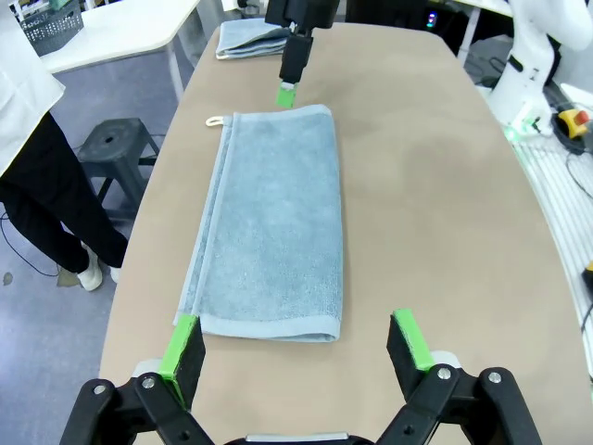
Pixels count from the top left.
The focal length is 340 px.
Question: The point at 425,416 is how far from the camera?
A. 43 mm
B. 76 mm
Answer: B.

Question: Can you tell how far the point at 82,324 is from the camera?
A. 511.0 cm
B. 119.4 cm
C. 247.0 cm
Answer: B.

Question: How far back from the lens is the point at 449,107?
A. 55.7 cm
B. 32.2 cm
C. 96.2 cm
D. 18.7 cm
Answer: A.

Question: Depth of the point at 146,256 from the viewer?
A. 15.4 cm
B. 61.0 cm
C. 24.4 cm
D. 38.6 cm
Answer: D.

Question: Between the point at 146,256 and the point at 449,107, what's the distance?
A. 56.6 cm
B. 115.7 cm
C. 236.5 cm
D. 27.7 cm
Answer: A.

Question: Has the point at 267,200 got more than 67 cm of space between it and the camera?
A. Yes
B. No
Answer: B.

